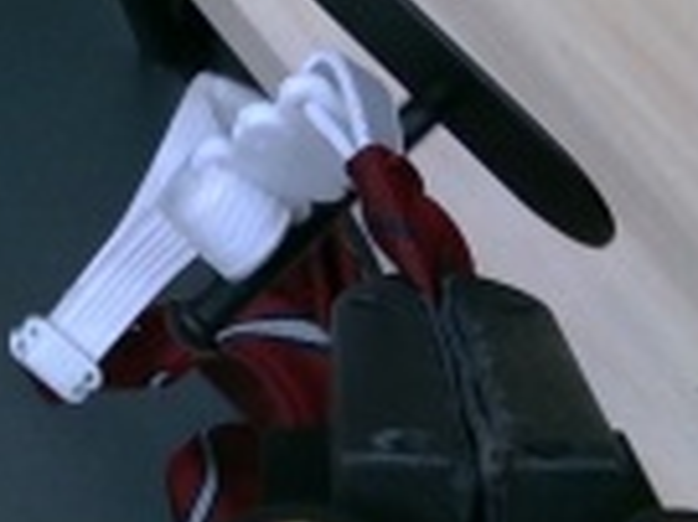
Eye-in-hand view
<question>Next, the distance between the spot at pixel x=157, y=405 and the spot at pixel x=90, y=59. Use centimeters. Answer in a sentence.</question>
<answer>The direct distance between the spot at pixel x=157, y=405 and the spot at pixel x=90, y=59 works out to 10 centimeters.</answer>
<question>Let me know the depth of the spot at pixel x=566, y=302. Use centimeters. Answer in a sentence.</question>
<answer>The scene depth at the spot at pixel x=566, y=302 is 31 centimeters.</answer>
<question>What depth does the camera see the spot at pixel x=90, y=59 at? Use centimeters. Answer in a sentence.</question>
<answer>In camera coordinates, the spot at pixel x=90, y=59 has a depth of 32 centimeters.</answer>
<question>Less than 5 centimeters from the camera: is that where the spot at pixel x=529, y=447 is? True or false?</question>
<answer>False.</answer>
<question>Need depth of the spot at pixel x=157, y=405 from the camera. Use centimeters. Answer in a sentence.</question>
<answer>The spot at pixel x=157, y=405 lies at roughly 30 centimeters from the camera.</answer>
